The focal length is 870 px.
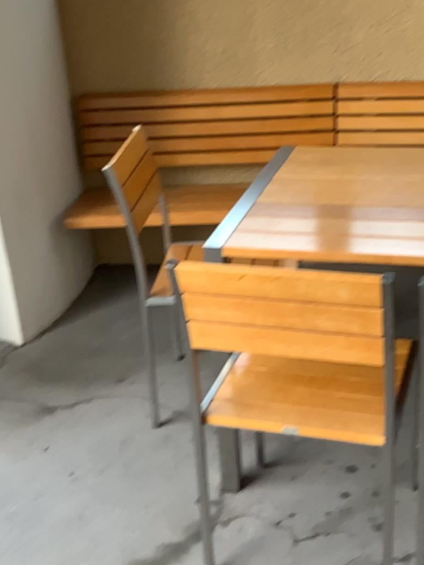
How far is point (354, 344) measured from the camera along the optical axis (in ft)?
5.56

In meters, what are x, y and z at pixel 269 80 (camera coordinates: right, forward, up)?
(0.23, 3.52, 0.82)

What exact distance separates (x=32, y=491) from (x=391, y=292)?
133 cm

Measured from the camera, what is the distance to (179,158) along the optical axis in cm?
363

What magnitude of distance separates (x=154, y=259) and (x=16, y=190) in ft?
2.63

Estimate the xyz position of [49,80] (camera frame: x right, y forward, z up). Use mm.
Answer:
(-664, 3583, 825)

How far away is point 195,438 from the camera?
2.10 m

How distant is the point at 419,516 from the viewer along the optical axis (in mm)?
2262

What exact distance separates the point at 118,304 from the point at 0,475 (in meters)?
1.22

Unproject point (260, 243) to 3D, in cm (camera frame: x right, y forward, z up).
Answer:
(12, 213, 10)

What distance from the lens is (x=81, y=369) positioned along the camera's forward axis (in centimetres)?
313

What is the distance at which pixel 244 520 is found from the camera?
231 centimetres

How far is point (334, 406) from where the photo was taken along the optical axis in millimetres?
1952

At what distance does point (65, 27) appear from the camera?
140 inches

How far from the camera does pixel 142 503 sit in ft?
7.89
